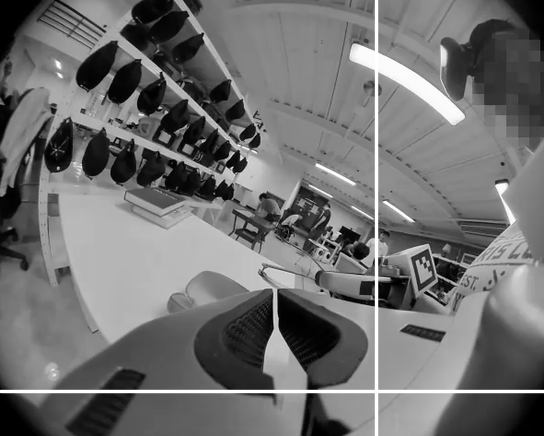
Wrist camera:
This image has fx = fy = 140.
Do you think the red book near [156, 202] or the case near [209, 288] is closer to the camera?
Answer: the case
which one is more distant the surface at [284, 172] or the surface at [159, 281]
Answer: the surface at [284, 172]
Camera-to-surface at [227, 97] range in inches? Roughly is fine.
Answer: approximately 38in
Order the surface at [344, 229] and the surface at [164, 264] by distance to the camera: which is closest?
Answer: the surface at [164, 264]
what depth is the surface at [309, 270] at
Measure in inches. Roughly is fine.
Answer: approximately 107in
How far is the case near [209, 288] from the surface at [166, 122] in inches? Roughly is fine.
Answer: approximately 41in
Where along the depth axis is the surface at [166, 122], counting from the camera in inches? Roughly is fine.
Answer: approximately 27in
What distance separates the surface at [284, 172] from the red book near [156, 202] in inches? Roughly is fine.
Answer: approximately 164in
